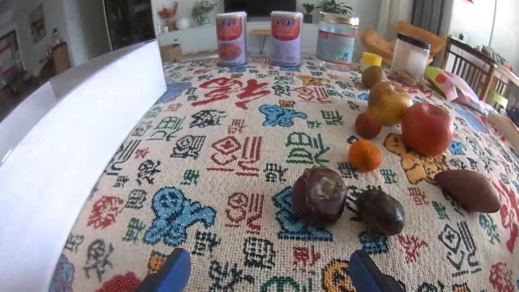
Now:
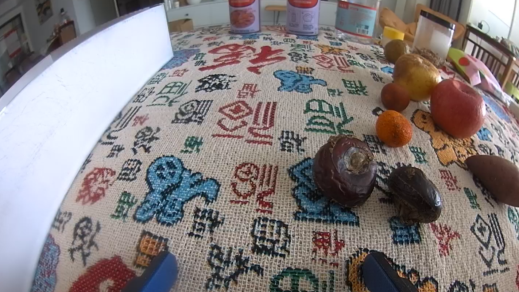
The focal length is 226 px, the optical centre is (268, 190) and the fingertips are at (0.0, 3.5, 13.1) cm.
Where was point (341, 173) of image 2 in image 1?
[314, 199]
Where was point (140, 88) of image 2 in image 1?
[138, 122]
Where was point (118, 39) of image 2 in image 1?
[118, 76]
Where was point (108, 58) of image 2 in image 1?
[110, 94]
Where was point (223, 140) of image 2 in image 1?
[217, 173]
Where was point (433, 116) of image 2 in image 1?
[404, 138]
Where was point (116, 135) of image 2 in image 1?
[120, 167]
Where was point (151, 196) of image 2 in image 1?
[158, 222]
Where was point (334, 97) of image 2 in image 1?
[313, 129]
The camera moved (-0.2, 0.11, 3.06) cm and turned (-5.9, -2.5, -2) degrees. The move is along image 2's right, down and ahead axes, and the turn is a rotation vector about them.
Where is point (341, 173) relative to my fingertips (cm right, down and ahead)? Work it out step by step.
In image 1: (314, 199)
Lens distortion: too large to triangulate
Estimated depth ≈ 12.1 cm
Right of the camera ≈ 4.1 cm
Down from the camera ≈ -0.9 cm
From the fingertips = (right, down, depth) - fingertips = (4.1, -0.9, 12.1) - (0.0, 3.5, 13.1) = (4.1, -4.4, -1.0) cm
Would the fingertips close on that exact spot? no
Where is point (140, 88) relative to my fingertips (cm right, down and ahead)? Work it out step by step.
In image 1: (138, 122)
Lens distortion: too large to triangulate
Estimated depth ≈ 23.9 cm
Right of the camera ≈ -16.7 cm
Down from the camera ≈ -13.3 cm
From the fingertips = (right, down, depth) - fingertips = (-16.7, -13.3, 23.9) - (0.0, 3.5, 13.1) = (-16.7, -16.8, 10.8) cm
Would the fingertips close on that exact spot? no
